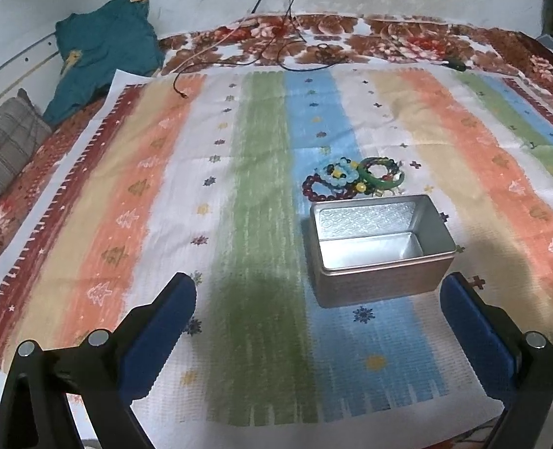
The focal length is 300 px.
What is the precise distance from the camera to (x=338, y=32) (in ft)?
2.84

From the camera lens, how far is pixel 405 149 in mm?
472

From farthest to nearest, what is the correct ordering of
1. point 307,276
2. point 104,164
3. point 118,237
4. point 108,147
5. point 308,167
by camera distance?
point 108,147 > point 104,164 > point 308,167 > point 118,237 > point 307,276

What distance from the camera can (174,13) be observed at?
2.937ft

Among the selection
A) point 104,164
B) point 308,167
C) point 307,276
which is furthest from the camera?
point 104,164

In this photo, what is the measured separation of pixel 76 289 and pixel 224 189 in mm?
264

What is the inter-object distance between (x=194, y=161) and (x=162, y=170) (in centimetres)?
5.9

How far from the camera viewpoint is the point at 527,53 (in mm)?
724

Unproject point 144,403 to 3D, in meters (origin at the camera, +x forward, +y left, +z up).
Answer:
(0.240, 0.136, -0.178)

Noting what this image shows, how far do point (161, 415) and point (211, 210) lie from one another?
0.898ft

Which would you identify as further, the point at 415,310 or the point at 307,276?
the point at 307,276

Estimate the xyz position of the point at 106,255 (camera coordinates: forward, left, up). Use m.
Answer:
(0.374, 0.238, -0.048)

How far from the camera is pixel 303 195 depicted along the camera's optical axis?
42.4cm

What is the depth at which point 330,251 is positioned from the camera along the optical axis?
1.151ft

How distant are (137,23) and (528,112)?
1.31m

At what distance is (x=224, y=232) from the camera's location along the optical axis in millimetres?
385

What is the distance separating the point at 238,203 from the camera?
0.42 meters

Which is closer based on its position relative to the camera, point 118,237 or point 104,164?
point 118,237

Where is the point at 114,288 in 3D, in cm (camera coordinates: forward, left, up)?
(33.5, 20.5, -8.4)

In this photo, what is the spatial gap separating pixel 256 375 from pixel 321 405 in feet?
0.22

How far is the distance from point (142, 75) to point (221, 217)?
669 mm

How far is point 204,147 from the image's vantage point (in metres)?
0.52

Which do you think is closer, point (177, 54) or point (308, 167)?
point (308, 167)
